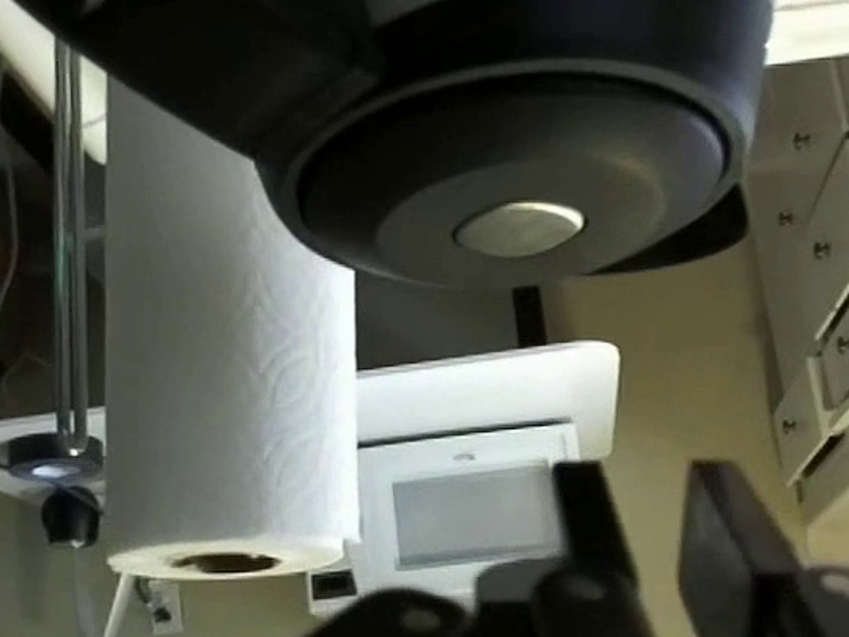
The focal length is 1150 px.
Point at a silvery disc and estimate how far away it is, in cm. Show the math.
Position in the image: (519, 227)
Opposite edges: (456, 230), (580, 230)
Size in pixels = 580 - 456 = 124 px
Physical size ≈ 2.8 cm
Distance = focal length * physical size / size in pixels = 1150 * 2.8 / 124 = 26.0 cm
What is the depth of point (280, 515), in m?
0.368
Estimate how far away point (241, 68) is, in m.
0.208
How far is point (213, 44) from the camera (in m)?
0.204
